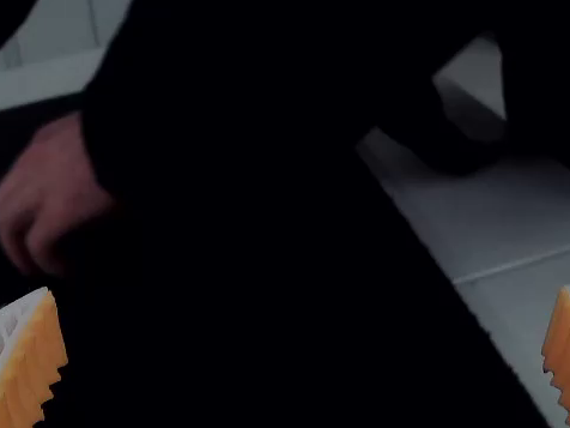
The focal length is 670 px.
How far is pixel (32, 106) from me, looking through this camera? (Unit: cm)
Roughly 82.7cm
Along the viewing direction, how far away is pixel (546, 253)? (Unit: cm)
Roughly 48.1cm
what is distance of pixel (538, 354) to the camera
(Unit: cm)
Roughly 38.7cm
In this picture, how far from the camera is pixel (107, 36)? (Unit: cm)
Roughly 333.3cm
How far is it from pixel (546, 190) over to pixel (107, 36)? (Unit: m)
Roughly 3.155m
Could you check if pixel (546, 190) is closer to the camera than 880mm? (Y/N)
Y
